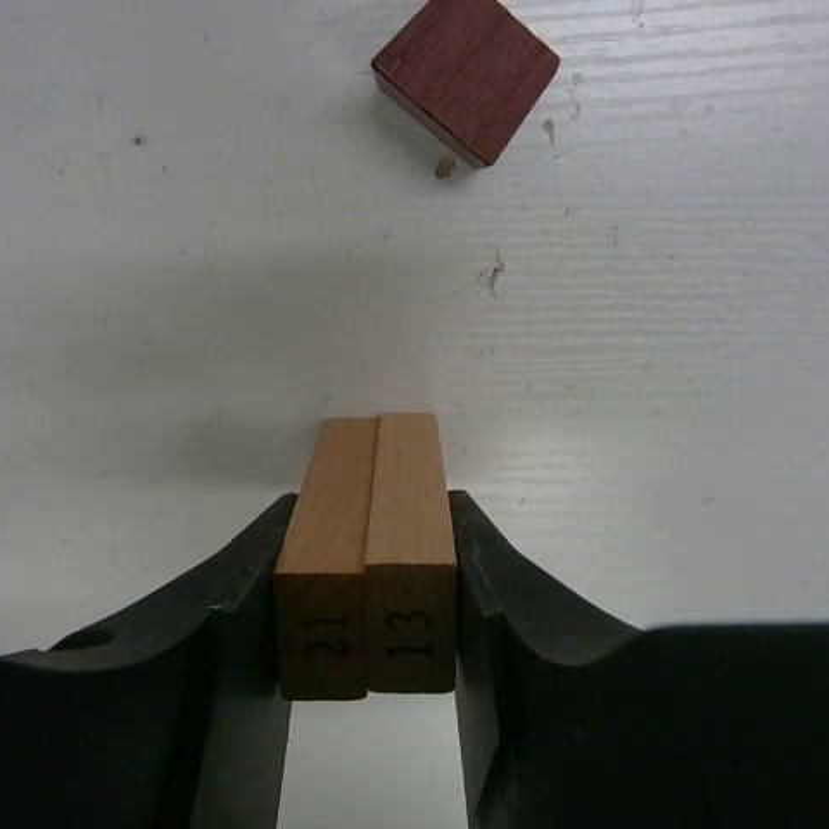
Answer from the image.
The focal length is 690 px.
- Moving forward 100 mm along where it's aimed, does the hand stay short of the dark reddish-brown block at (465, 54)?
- nope
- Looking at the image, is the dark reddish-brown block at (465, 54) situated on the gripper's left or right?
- right
